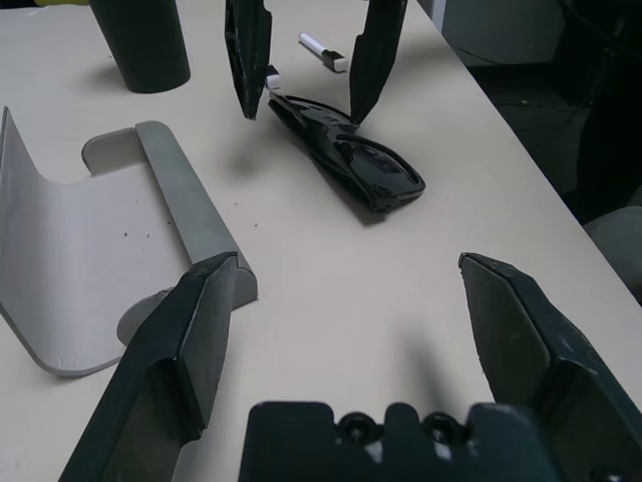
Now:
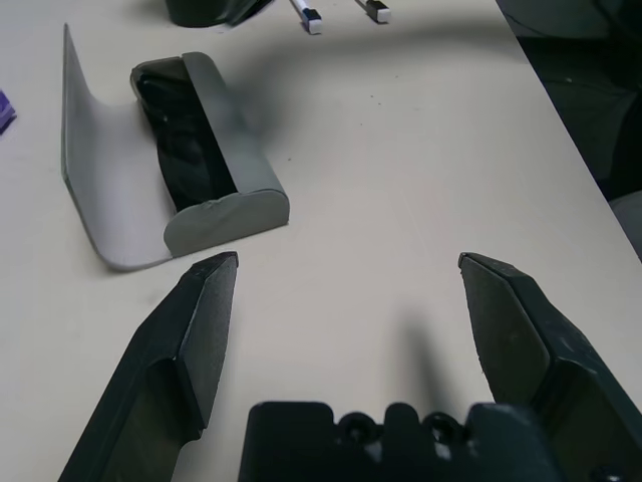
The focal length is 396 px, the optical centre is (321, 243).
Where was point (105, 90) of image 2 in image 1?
[57, 167]
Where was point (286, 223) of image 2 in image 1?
[256, 298]
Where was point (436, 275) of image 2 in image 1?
[426, 344]
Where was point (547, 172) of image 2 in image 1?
[524, 212]
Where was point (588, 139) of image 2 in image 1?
[551, 155]
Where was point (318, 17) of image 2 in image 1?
[275, 72]
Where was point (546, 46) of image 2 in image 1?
[497, 73]
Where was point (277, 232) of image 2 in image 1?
[247, 308]
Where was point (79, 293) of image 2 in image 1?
[21, 414]
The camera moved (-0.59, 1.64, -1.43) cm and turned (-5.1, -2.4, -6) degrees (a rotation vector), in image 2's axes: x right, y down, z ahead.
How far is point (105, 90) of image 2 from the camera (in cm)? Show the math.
Same point in image 1: (57, 167)
Lens distortion: small
With the camera's turn undone = (57, 167) rotated by (5.1, 2.4, 6) degrees = (85, 106)
Parallax in x = 85 - 105 = -20 px
Pixels from centre = 85 - 321 = -236 px
Depth = (focal length * move right - pixels from centre * move ahead) / parallax = (396 * (-0.59) - (-236) * (-1.43)) / (-20) = (-233.64 - 337.48) / (-20) = -571.12 / (-20) = 28.6 cm
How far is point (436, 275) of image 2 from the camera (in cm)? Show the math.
Same point in image 1: (426, 344)
Lens distortion: small
With the camera's turn undone = (426, 344) rotated by (5.1, 2.4, 6) degrees = (432, 319)
Parallax in y = 319 - 275 = 44 px
Pixels from centre = 319 - 243 = 76 px
Depth = (focal length * move down - pixels from centre * move ahead) / parallax = (396 * 1.64 - 76 * (-1.43)) / 44 = (649.44 - (-108.68)) / 44 = 758.12 / 44 = 17.2 cm
